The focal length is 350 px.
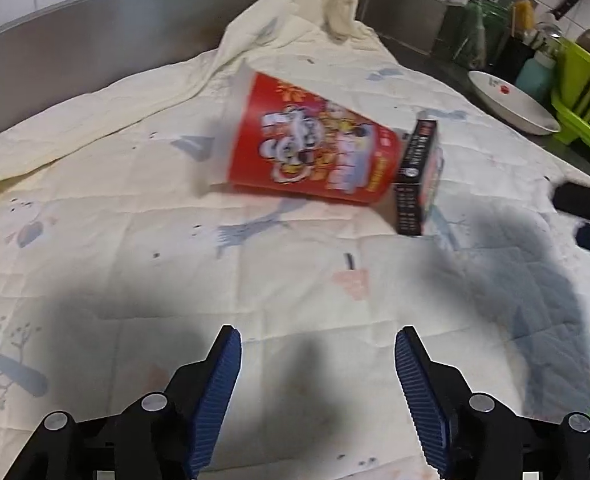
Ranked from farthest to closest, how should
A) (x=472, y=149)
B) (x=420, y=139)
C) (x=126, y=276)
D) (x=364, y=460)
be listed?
(x=472, y=149), (x=420, y=139), (x=126, y=276), (x=364, y=460)

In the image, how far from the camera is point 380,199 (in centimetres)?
23.7

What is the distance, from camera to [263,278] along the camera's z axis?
20.1 cm

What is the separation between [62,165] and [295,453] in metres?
0.260

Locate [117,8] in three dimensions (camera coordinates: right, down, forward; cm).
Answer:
(-17.3, -21.9, 25.0)

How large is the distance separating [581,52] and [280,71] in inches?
19.29

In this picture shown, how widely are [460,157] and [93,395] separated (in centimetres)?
37.0

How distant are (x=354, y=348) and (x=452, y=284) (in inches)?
3.51

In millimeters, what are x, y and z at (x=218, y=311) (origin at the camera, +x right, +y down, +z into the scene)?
(-41, 38, 183)

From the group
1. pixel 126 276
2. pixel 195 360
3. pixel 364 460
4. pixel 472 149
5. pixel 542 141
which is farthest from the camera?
pixel 542 141

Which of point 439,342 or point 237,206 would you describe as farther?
point 237,206

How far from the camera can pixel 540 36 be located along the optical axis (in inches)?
18.46

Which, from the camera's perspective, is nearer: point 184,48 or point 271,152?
point 271,152

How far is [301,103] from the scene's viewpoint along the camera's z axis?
200 millimetres

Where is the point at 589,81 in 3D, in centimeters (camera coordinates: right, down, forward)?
(48.7, -27.2, 38.8)

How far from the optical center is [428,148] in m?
0.245

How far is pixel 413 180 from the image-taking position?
0.215 metres

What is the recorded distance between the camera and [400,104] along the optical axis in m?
0.386

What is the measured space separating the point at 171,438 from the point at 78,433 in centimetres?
2.5

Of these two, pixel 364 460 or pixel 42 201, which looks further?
pixel 42 201

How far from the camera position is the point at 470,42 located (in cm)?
59.7

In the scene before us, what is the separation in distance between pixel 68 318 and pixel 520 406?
0.270 meters

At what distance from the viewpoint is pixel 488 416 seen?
65 millimetres
